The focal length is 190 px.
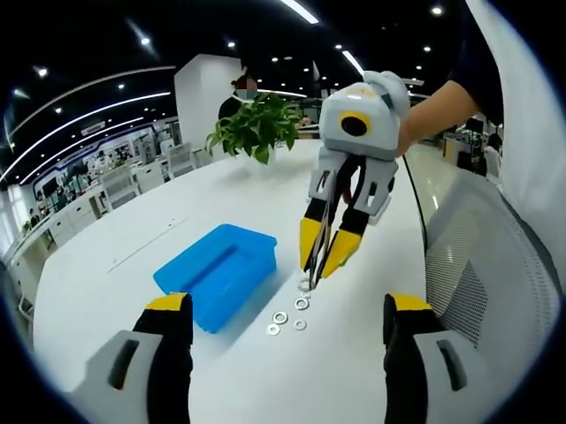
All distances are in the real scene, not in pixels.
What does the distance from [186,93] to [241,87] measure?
2235mm

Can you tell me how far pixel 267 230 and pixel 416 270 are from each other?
0.300 meters

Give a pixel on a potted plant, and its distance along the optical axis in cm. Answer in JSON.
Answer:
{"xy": [258, 126], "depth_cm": 57.4}

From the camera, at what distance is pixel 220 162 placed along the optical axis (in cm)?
120.3

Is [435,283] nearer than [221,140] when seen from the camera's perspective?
Yes

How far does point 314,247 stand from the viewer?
0.162m

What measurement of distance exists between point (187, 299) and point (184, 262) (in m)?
0.193

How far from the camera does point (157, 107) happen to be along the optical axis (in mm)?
3785

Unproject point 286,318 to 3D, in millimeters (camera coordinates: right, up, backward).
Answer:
(0, -132, -207)

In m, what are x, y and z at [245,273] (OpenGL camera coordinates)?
(-0.053, -0.077, -0.225)

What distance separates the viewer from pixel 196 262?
10.97 inches

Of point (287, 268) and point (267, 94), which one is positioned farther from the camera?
point (267, 94)

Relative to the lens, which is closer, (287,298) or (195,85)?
(287,298)

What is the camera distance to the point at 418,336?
0.052m

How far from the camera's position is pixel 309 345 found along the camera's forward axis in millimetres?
170

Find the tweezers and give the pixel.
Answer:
(317, 258)

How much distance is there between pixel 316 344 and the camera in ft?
0.560

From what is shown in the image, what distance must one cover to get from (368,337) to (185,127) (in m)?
3.962

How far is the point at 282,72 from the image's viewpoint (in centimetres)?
389.2

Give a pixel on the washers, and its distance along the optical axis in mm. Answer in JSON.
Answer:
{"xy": [301, 305], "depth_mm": 225}
